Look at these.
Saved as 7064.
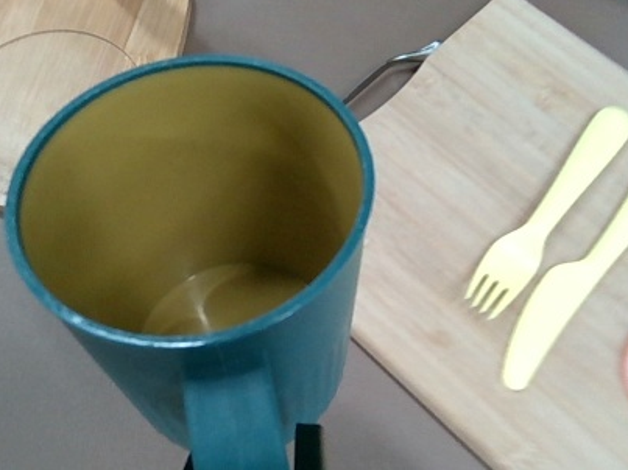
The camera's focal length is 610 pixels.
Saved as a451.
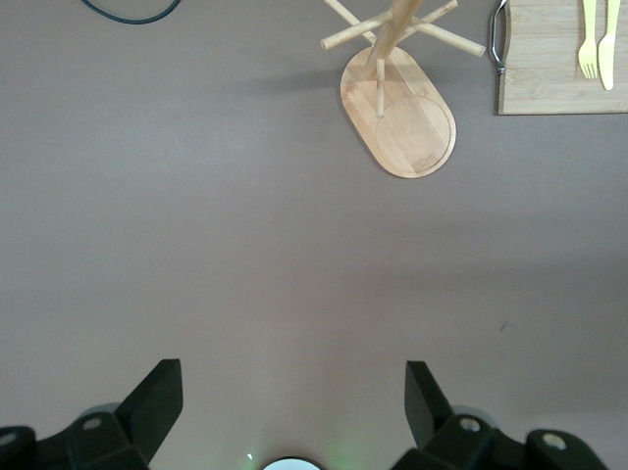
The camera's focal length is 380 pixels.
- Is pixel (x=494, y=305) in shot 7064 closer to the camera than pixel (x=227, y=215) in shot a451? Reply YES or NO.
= YES.
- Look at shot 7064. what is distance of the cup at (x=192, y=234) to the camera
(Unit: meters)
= 0.200
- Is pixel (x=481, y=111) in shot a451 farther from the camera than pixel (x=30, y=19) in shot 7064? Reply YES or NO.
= YES.
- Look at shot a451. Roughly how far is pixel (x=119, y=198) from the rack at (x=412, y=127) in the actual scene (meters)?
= 0.491
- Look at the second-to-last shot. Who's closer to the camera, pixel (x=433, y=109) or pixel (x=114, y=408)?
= pixel (x=114, y=408)
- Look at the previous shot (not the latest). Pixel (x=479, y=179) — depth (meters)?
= 0.343
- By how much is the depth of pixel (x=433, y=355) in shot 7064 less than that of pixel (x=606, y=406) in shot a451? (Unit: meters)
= 0.386
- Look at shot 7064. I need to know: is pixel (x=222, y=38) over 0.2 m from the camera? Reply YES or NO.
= YES.
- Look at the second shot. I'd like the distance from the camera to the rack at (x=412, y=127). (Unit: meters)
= 0.599
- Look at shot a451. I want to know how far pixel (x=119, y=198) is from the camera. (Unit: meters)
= 0.628
